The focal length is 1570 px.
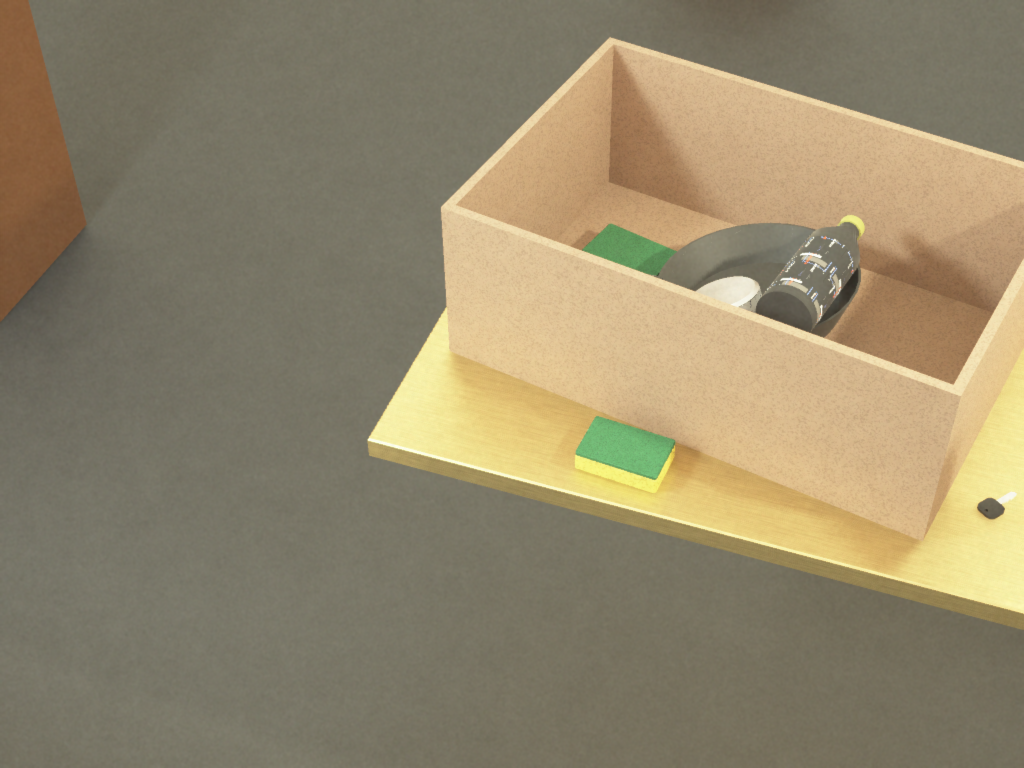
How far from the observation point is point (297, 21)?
3.63m

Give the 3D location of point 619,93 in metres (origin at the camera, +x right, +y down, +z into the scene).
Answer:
(0.139, -0.376, 2.025)

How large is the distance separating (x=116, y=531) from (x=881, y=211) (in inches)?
52.48

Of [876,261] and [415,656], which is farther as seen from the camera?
[415,656]

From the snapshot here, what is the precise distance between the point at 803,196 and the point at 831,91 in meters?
1.51

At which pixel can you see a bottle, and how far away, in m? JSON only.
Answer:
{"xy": [814, 276], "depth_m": 1.732}

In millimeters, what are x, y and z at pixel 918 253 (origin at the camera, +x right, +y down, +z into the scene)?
(502, -161, 1935)

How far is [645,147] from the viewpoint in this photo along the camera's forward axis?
2.06m

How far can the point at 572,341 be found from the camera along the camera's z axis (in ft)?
5.82

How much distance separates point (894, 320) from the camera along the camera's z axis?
75.78 inches

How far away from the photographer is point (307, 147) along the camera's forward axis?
327.8 centimetres

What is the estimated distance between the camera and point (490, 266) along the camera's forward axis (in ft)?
5.79

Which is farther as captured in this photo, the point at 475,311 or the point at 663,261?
the point at 663,261

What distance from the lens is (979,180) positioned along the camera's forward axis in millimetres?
1824

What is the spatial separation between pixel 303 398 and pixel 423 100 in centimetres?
92.6

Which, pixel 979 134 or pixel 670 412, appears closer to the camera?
pixel 670 412

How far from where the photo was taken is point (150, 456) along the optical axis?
265.4 cm

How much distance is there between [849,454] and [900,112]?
1866mm
